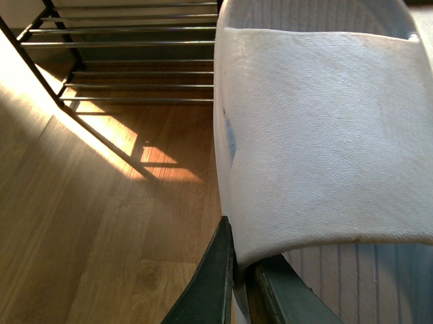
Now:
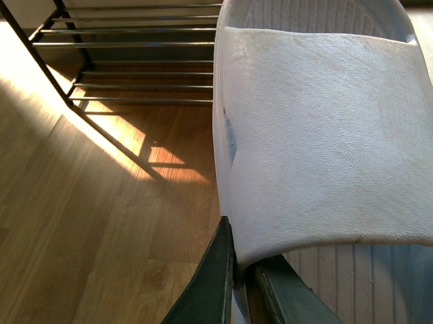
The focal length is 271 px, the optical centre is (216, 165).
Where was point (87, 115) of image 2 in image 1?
[78, 116]
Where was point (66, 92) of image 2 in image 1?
[57, 93]
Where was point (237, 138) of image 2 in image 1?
moved
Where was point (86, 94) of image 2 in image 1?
[77, 95]
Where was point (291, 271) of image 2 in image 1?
on the gripper
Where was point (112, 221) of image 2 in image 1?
[104, 221]
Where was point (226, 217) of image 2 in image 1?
on the gripper
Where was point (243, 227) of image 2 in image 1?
on the gripper
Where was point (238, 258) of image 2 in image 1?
on the gripper
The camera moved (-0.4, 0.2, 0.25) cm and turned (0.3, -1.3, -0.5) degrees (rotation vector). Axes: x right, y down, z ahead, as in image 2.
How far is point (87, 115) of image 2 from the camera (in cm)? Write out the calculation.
Match in image 1: (78, 116)
Lens distortion: small
Without the rotation = (78, 116) rotated by (-0.3, 1.3, 0.5) degrees = (86, 117)
Shift in y = 117 - 115 = 2 px, too small to triangulate
Estimated depth ≈ 78.5 cm
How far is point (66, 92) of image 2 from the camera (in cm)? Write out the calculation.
Match in image 1: (57, 93)
Lens distortion: small
Without the rotation = (57, 93) rotated by (-0.3, 1.3, 0.5) degrees = (66, 94)
Shift in y = 94 - 92 = 2 px, too small to triangulate
Estimated depth ≈ 83.3 cm
